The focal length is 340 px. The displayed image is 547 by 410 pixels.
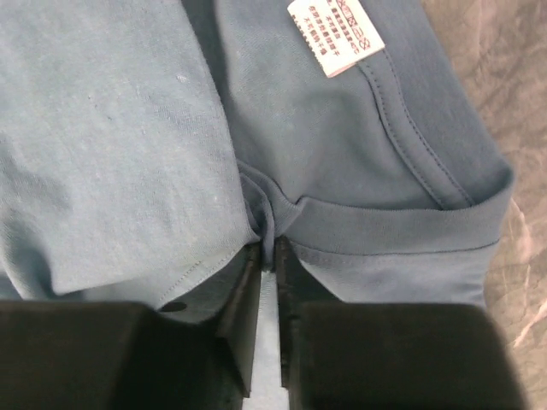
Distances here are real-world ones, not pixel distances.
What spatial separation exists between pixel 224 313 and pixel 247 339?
4.3 centimetres

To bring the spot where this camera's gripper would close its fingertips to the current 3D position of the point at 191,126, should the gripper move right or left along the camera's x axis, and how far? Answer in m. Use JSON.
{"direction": "left", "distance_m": 0.028}

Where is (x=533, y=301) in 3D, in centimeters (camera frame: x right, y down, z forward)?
(12.1, 4.7, 15.8)

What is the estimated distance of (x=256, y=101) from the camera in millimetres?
124

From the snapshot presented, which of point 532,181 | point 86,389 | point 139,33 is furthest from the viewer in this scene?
point 532,181

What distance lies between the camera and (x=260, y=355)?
0.185 meters

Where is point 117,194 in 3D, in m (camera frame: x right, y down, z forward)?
(-0.068, -0.004, 0.139)

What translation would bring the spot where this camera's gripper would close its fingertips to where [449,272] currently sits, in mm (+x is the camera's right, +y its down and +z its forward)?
(81, 13, 1)

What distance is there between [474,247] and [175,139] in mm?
131

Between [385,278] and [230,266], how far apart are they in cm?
8.2

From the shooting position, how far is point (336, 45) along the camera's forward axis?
0.371 ft

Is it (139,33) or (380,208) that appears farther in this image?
(380,208)

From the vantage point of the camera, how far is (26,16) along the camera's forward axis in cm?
11.2

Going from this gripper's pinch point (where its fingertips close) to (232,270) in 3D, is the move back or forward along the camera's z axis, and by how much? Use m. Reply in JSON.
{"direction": "back", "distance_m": 0.047}

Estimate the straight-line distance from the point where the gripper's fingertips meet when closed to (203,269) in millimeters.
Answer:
32

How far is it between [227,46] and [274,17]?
0.019 meters

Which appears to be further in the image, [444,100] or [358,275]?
[358,275]

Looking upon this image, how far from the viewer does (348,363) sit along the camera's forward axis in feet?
0.099

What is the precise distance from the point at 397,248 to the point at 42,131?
15.1cm

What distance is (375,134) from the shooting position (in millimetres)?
127

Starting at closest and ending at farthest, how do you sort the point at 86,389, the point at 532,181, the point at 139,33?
the point at 86,389 → the point at 139,33 → the point at 532,181

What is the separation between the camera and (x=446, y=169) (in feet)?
0.429

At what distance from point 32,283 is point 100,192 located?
0.058 m

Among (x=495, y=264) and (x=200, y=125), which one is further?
(x=495, y=264)

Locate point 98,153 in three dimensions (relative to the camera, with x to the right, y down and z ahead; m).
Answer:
(-0.072, -0.020, 0.132)

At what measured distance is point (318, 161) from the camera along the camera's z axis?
0.134 m

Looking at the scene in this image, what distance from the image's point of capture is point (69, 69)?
0.389ft
